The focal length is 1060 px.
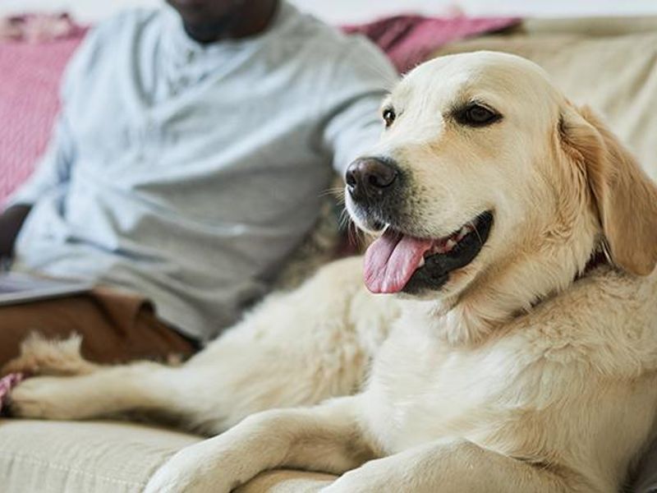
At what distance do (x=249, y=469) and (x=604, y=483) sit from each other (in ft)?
1.41

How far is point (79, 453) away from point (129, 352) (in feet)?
1.60

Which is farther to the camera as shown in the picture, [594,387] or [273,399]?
[273,399]

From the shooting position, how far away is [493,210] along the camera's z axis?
132 cm

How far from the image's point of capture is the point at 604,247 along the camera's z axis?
1.34 m

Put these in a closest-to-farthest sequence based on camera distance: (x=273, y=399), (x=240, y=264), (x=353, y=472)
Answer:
(x=353, y=472), (x=273, y=399), (x=240, y=264)

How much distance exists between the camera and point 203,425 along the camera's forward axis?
5.80 feet

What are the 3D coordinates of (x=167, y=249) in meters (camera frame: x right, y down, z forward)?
(-0.32, 0.01, 2.13)

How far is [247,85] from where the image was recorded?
2.19m

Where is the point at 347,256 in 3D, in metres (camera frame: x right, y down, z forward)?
(0.04, 0.02, 2.08)

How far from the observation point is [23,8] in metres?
3.64

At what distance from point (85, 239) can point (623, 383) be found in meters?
1.28

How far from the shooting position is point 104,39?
8.16ft

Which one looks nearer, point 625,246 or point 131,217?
point 625,246

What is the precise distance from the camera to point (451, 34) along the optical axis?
2219 millimetres

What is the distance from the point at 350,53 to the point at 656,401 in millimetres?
1054

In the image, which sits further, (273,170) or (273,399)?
(273,170)

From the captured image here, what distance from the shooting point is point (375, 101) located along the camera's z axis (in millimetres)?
2008

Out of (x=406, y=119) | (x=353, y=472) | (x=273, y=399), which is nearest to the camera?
(x=353, y=472)

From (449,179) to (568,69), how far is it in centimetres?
81

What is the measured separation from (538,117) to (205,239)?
94 cm

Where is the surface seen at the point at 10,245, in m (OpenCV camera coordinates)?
(-0.70, 0.00, 2.34)

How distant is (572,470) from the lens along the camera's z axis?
124cm
